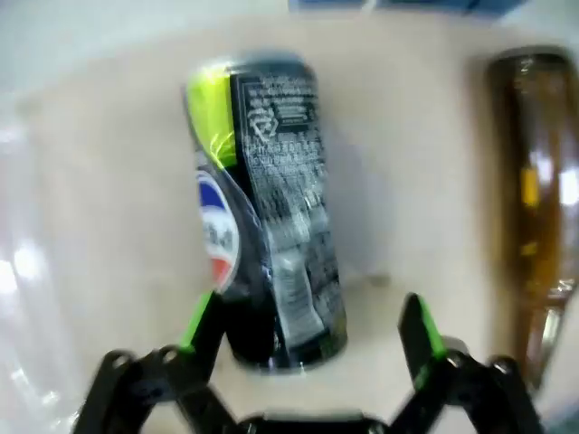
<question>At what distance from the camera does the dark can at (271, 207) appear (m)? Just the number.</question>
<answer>0.105</answer>
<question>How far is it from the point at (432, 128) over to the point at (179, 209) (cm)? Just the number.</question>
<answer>12.9</answer>
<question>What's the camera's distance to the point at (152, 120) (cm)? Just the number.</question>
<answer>14.3</answer>
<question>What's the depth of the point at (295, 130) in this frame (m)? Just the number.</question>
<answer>0.104</answer>
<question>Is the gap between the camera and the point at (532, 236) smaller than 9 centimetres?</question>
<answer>nope</answer>
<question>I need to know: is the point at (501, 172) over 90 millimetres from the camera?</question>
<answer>yep</answer>
